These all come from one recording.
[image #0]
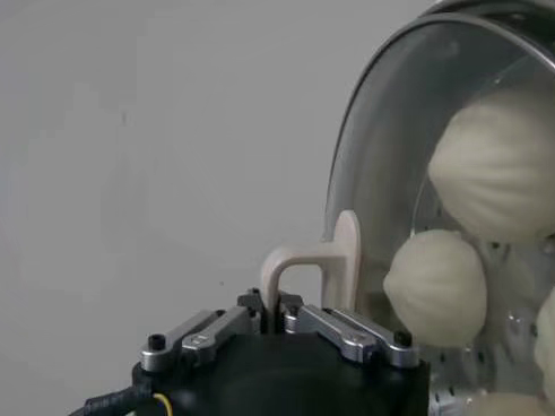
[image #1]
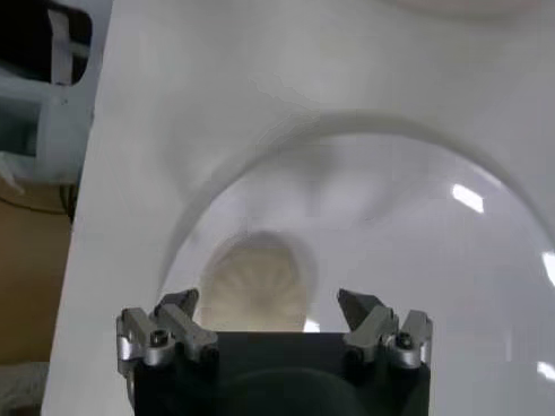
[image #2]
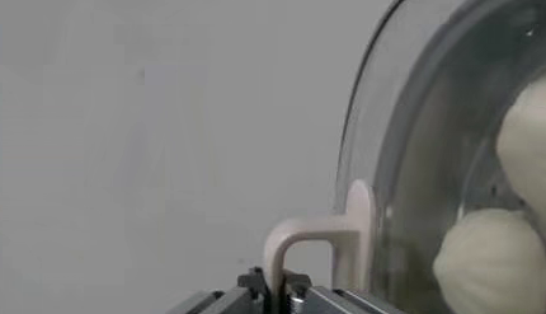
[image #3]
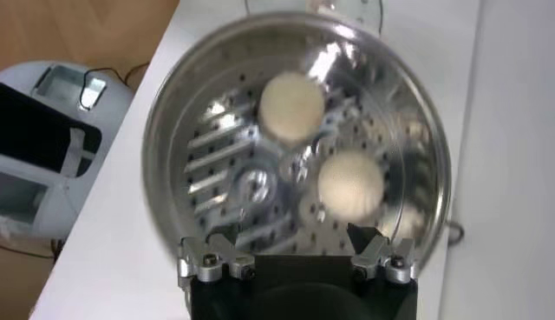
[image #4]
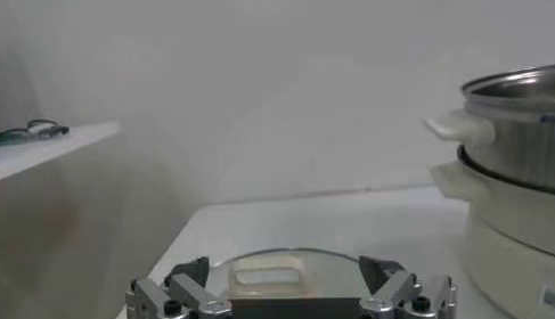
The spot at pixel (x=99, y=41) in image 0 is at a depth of forty-seven centimetres.
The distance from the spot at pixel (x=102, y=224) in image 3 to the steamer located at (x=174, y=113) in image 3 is twenty-five centimetres.
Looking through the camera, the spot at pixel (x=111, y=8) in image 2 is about fifty-one centimetres away.
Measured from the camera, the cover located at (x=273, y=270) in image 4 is forty-two centimetres away.
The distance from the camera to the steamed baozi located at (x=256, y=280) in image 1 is twenty-eight centimetres.
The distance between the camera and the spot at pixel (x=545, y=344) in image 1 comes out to thirty centimetres.
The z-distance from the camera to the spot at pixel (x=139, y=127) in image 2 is fifty-two centimetres.
